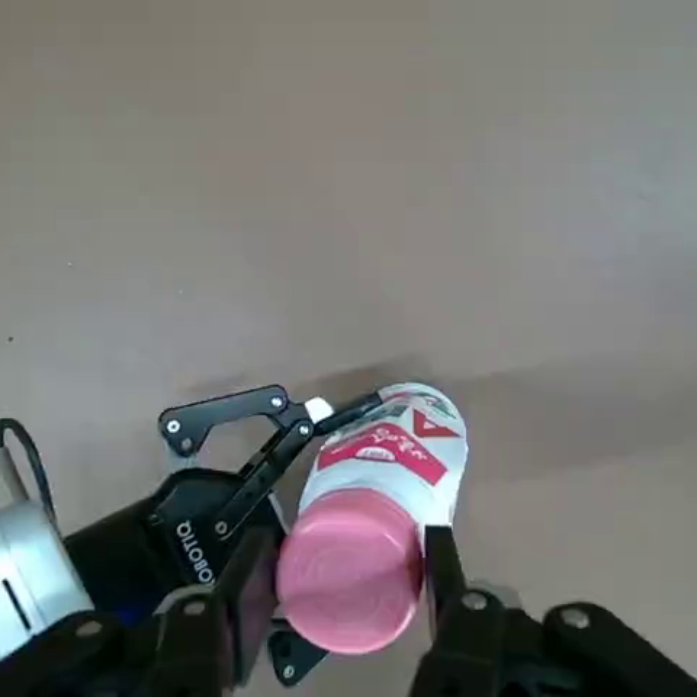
> Is the pink cap at (350, 571) at a distance of less than 0.031 m from the tips of the gripper fingers? Yes or no?
Yes
